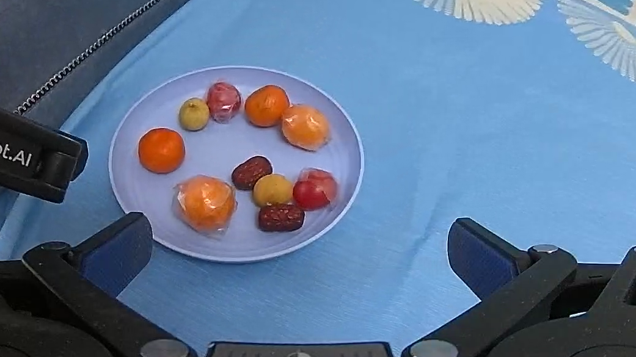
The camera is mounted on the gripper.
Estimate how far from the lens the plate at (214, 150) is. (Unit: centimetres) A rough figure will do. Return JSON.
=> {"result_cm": 37}
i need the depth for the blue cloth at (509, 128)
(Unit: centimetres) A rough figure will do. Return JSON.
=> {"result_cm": 42}
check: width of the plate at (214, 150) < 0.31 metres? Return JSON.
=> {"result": true}
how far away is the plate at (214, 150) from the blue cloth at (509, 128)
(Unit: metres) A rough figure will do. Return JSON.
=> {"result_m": 0.28}
